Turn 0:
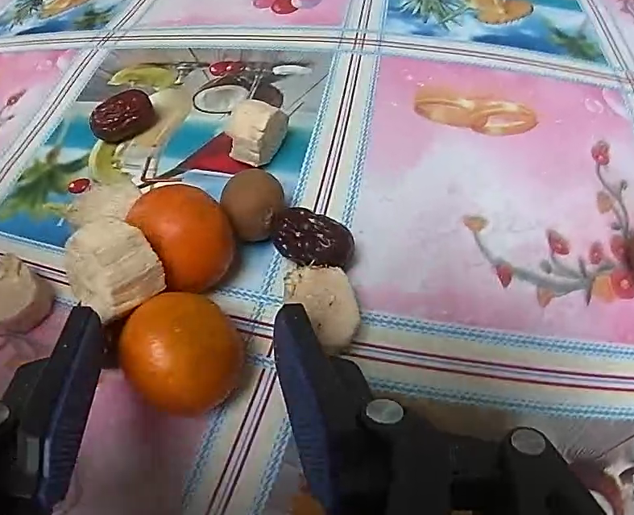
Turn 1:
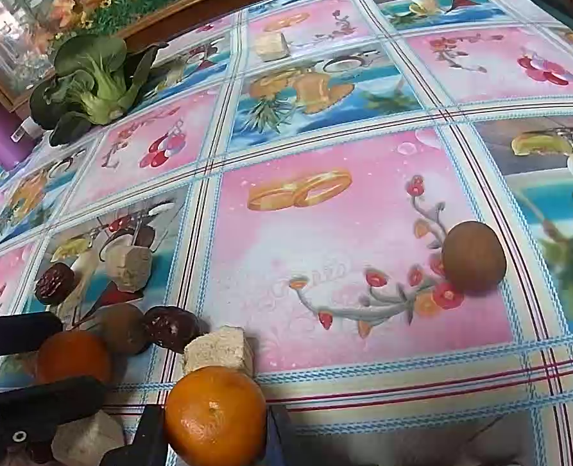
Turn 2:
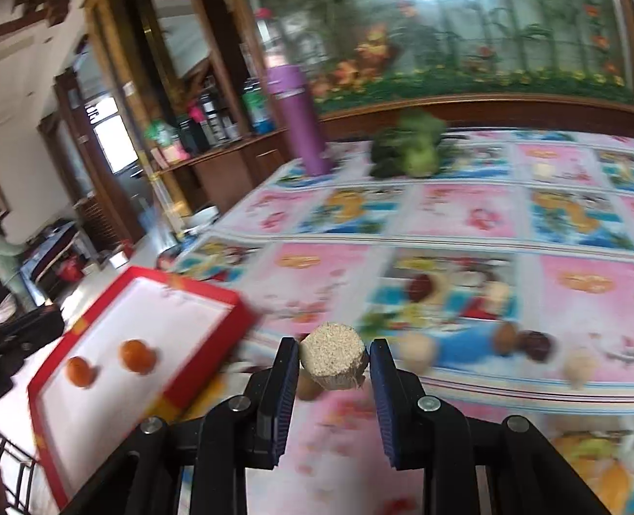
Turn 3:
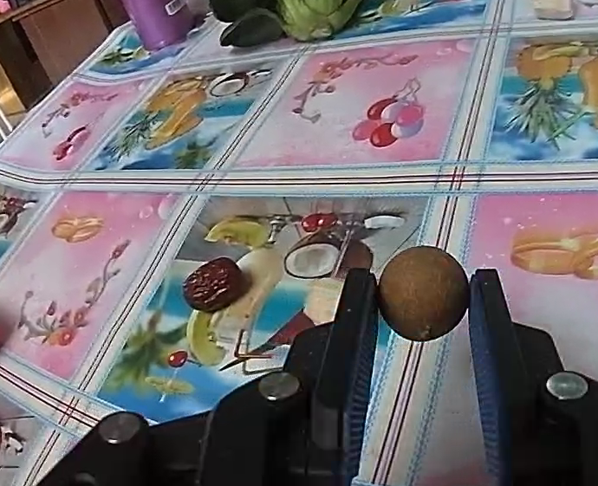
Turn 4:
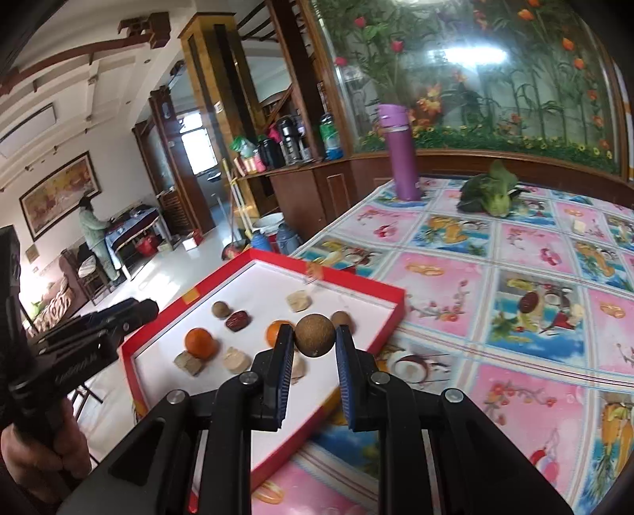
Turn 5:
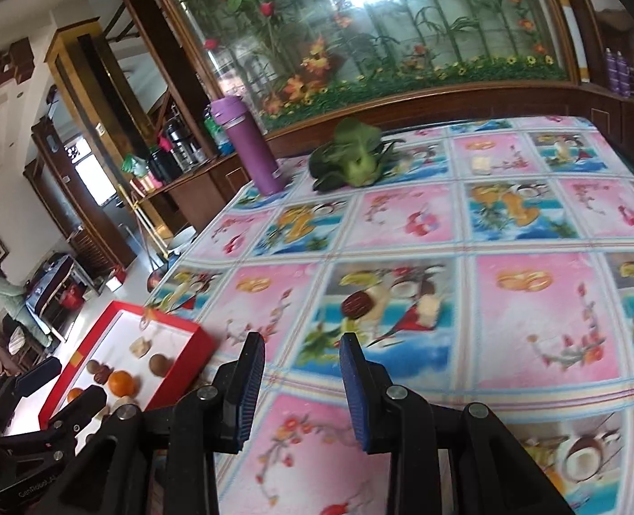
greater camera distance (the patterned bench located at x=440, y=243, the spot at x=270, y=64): the spot at x=270, y=64
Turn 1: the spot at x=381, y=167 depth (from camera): 194mm
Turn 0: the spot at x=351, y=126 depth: 195mm
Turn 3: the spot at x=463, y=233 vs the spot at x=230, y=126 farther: the spot at x=230, y=126
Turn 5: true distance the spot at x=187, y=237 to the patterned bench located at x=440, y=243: 1910mm
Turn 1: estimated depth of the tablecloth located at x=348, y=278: 155mm
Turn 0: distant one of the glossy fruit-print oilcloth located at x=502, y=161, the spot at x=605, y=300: the glossy fruit-print oilcloth located at x=502, y=161
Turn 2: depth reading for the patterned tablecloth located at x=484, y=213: 297mm
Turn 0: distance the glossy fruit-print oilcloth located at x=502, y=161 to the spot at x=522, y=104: 39mm
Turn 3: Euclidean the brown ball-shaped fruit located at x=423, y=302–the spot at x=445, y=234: 103mm
